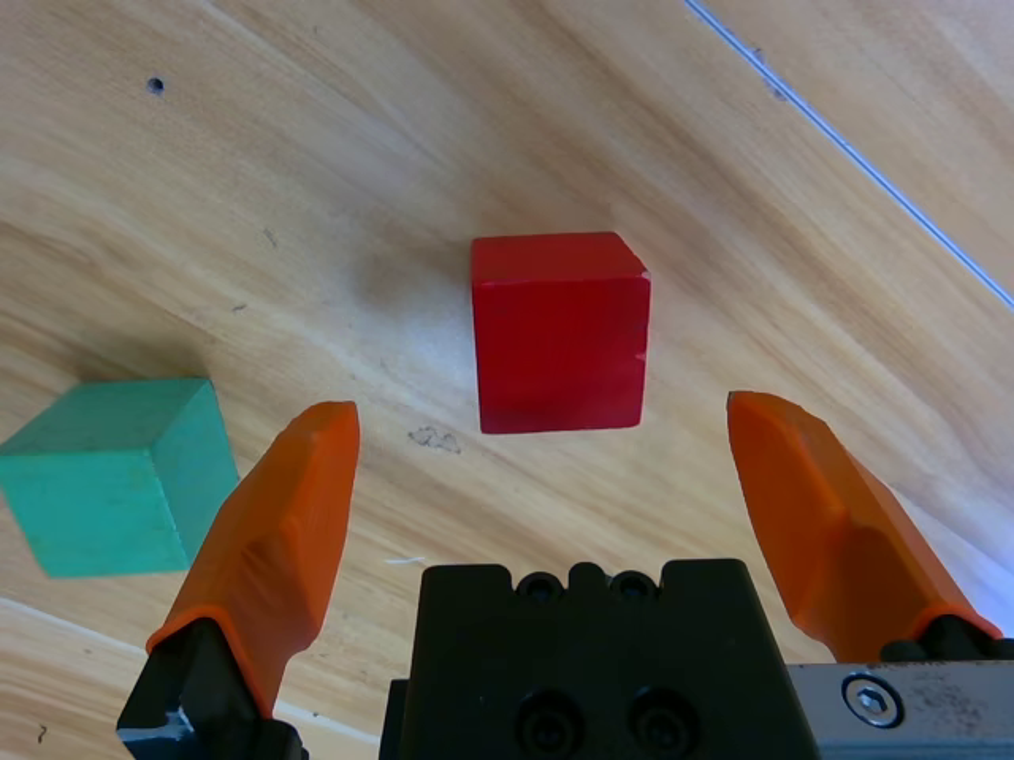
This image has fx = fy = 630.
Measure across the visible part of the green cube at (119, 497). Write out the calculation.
Actual span ≈ 5.4 cm
Endpoints: (113, 384), (123, 572)
Apparent span = √((123 − 113)² + (572 − 384)²) = 188 px
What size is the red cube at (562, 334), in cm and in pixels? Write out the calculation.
Actual span ≈ 5.2 cm
Endpoints: (557, 235), (568, 430)
Apparent span = √((568 − 557)² + (430 − 235)²) = 195 px
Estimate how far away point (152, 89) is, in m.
0.152
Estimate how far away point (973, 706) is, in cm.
6.5
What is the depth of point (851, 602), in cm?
9.4
